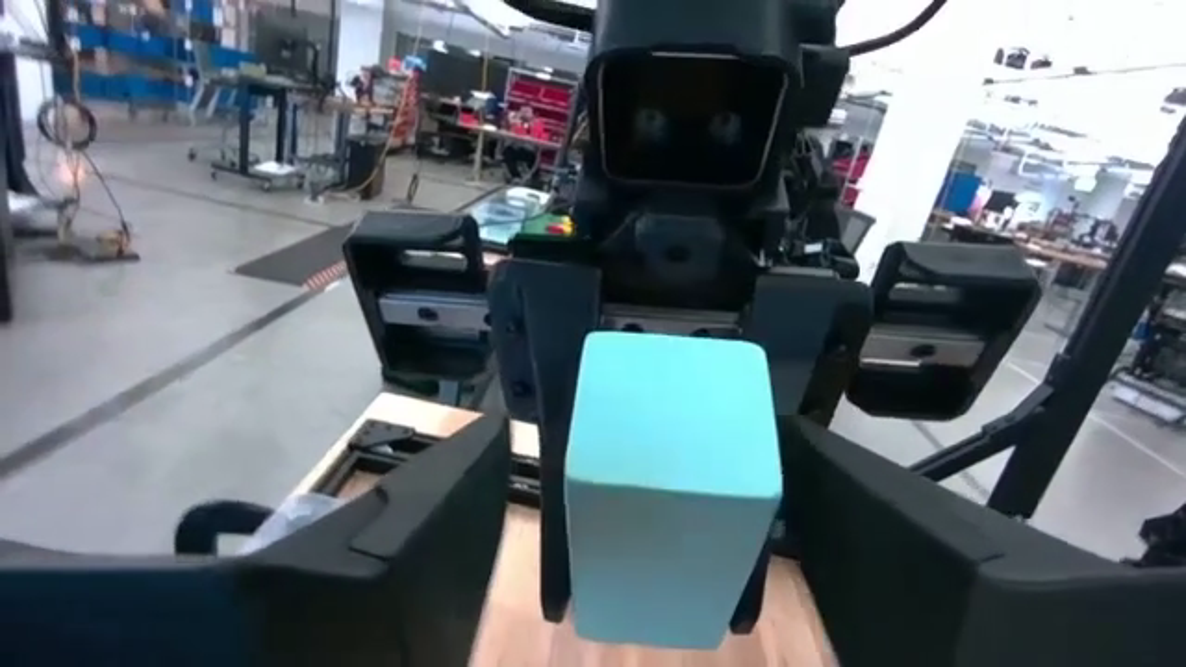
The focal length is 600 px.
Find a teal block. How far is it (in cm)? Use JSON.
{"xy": [673, 469], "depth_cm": 9.0}
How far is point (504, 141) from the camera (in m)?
5.437
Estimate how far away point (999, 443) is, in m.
0.632
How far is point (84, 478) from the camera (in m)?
1.774
